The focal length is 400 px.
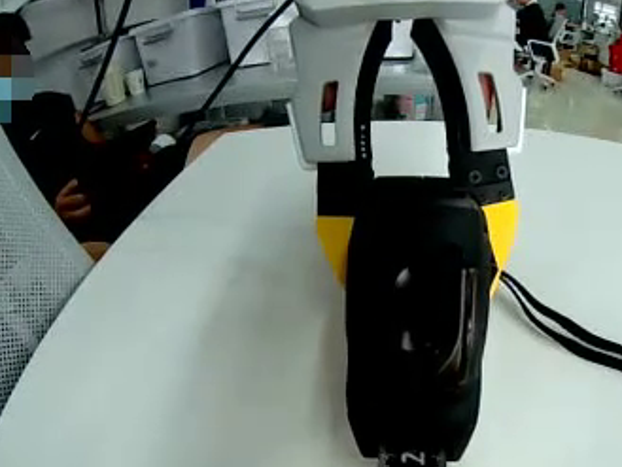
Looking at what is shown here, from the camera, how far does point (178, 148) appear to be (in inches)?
35.99

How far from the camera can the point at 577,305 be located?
18.3 centimetres

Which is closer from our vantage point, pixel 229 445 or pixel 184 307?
pixel 229 445

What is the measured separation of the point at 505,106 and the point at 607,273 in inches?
5.64

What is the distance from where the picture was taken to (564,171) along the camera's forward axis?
1.055 feet

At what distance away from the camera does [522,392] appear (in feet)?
0.48

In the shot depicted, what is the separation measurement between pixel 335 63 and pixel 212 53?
4.320 ft

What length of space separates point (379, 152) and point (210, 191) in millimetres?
164

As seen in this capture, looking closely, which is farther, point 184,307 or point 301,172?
point 301,172

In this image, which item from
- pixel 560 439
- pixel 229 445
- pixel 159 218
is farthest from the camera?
pixel 159 218

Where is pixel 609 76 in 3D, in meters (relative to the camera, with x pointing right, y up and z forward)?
(3.378, 2.131, 3.601)

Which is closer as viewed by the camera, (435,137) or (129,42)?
(435,137)

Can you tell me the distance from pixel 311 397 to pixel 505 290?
123 millimetres

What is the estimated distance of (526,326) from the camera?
0.583 ft

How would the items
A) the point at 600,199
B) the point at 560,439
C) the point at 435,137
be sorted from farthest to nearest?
the point at 435,137 → the point at 600,199 → the point at 560,439

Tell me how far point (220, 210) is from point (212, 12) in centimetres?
115.4

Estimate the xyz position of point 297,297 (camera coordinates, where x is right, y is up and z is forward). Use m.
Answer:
(-0.008, -0.036, 0.223)

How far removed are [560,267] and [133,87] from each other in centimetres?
140.7

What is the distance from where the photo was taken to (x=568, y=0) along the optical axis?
3.96m

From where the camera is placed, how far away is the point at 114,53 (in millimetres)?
1206

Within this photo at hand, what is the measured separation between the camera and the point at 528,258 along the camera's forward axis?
8.72 inches

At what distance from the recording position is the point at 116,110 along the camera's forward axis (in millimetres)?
1135

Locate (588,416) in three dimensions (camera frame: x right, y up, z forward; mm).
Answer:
(117, -77, 127)
